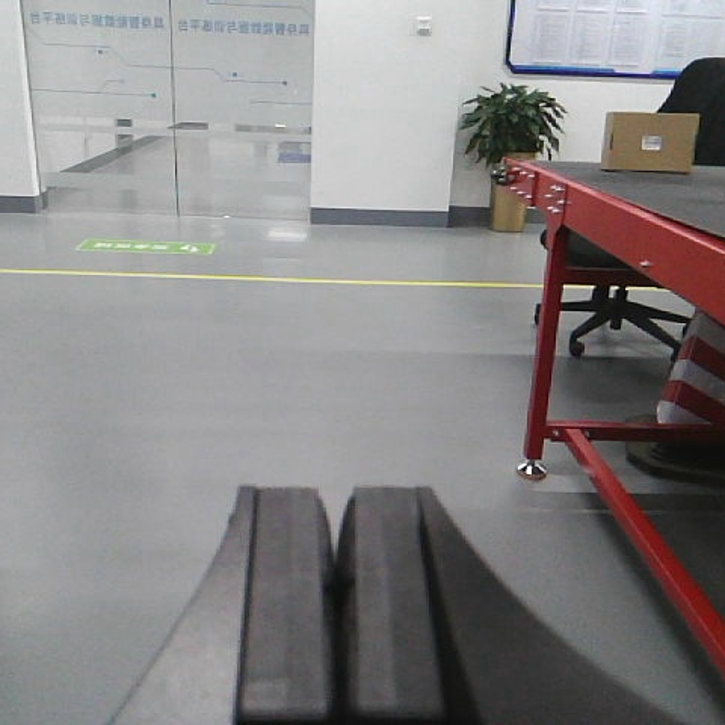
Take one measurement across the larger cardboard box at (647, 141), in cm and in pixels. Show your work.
Real size: about 23.8 cm
Edges: (605, 140), (694, 143)
Size in pixels = sqrt((694 - 605)^2 + (143 - 140)^2) = 89 px
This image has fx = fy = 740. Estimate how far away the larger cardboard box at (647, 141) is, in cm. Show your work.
Distance = focal length * real size / size in pixels = 740 * 23.8 / 89 = 197.9 cm
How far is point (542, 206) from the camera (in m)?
1.898
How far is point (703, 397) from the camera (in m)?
1.962
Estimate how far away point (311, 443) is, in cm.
210.8
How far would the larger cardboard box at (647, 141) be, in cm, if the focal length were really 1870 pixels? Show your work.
Distance = focal length * real size / size in pixels = 1870 * 23.8 / 89 = 500.1 cm
